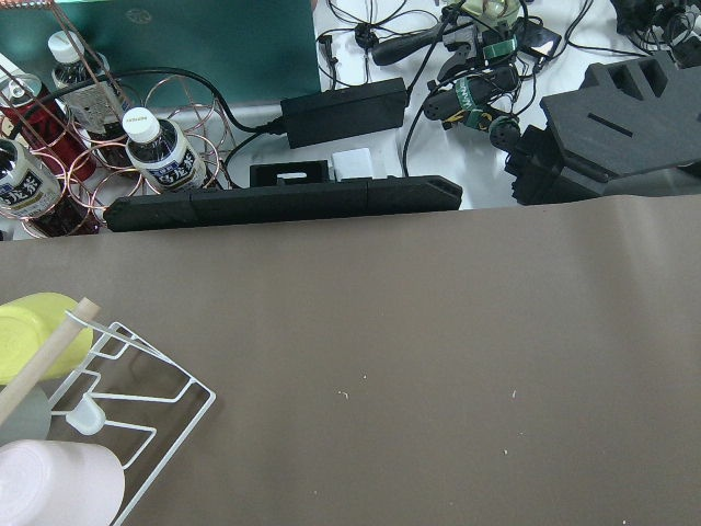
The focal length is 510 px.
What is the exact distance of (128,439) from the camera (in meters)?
0.489

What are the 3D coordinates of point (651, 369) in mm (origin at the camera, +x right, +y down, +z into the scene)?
(297, 103, 504)

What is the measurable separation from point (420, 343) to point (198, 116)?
0.432m

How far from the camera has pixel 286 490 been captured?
0.472 metres

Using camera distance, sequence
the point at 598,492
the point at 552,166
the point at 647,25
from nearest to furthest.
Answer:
the point at 598,492 → the point at 552,166 → the point at 647,25

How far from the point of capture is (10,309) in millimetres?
366

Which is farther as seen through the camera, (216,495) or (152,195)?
(152,195)

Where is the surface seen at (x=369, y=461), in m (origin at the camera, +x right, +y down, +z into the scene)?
(0.017, 0.184, 0.480)

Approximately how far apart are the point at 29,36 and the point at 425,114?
46.4 centimetres

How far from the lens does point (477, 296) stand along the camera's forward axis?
0.533m

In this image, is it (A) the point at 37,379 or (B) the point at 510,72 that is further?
(B) the point at 510,72

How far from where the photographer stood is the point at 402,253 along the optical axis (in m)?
0.551

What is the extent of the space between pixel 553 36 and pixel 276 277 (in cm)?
57.2

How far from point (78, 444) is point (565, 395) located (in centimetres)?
43.1

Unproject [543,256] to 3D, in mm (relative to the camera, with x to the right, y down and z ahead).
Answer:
(207, -10, 547)

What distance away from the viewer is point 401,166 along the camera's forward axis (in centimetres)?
70.5

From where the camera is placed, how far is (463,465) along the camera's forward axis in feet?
1.565

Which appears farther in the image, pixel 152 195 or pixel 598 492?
pixel 152 195

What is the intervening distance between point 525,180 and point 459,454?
1.118 ft

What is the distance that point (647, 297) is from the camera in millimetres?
529

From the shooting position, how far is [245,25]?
0.558m

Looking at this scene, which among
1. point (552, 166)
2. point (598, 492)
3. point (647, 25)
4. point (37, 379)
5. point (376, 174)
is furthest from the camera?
point (647, 25)

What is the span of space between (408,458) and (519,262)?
9.20 inches
